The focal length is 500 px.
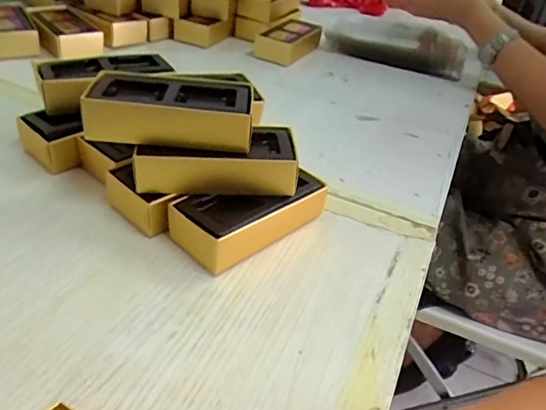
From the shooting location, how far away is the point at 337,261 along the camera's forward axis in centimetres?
37.4

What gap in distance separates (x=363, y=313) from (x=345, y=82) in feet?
1.348

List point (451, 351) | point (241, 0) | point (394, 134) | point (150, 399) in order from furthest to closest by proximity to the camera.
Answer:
point (451, 351), point (241, 0), point (394, 134), point (150, 399)

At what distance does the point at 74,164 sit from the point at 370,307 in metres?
0.270

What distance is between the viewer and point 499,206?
77.3 centimetres

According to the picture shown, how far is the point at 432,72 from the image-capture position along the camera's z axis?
2.381 ft

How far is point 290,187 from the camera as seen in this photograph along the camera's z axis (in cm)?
36.7

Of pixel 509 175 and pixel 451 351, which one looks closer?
pixel 509 175

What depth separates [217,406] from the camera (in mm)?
269

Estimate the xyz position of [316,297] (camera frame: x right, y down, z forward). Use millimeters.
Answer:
(30, 64, 343)

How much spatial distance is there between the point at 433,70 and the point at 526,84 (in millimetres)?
130

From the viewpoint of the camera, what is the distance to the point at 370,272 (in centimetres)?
37.0

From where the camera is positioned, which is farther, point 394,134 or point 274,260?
point 394,134

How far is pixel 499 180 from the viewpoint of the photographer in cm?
76.8

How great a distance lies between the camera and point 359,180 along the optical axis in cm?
47.2

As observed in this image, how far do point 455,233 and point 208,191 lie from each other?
1.710 feet

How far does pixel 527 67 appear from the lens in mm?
647

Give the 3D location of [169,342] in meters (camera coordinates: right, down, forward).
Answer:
(-0.062, 0.082, 0.299)

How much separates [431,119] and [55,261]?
45.5 centimetres

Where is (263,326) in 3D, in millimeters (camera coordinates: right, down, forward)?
(-6, 78, 318)

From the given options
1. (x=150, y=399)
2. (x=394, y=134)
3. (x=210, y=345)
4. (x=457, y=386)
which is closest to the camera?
(x=150, y=399)

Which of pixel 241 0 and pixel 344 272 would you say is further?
pixel 241 0

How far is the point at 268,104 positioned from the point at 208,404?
373mm
